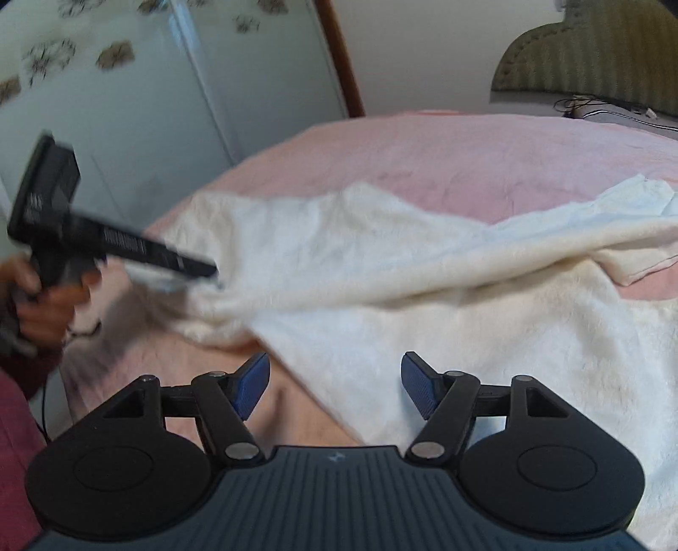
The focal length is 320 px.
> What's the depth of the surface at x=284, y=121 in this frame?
Along the camera's viewing axis, the surface at x=284, y=121 is 127.1cm out.
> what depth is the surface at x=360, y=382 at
Judging by eye, the surface at x=360, y=382 is 17.4cm from the camera.
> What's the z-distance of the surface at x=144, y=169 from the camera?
From where the picture was taken, the surface at x=144, y=169 is about 82.3cm away.
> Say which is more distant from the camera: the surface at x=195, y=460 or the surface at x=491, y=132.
As for the surface at x=195, y=460 and the surface at x=491, y=132, the farther away is the surface at x=491, y=132.
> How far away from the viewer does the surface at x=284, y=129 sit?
From where the picture was taken, the surface at x=284, y=129 is about 127.9cm away.
